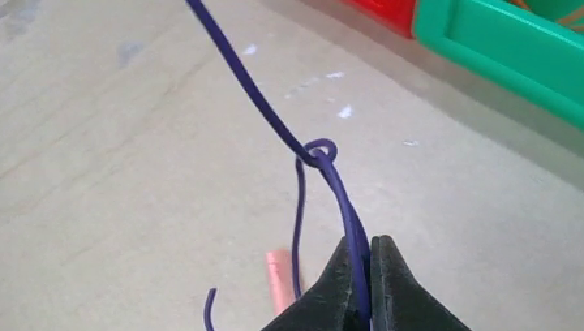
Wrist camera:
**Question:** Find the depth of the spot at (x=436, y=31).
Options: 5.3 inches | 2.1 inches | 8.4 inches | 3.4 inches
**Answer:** 8.4 inches

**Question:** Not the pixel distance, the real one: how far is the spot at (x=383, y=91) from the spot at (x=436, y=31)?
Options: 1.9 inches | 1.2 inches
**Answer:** 1.9 inches

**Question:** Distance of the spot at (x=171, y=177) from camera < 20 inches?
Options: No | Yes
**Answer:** Yes

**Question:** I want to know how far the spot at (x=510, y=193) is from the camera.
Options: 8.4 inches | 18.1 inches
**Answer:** 8.4 inches

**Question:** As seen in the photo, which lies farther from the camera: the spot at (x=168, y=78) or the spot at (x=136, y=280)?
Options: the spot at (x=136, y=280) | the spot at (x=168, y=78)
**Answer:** the spot at (x=168, y=78)

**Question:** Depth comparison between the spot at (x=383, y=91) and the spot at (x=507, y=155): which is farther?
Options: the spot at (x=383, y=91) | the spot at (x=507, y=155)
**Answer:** the spot at (x=383, y=91)

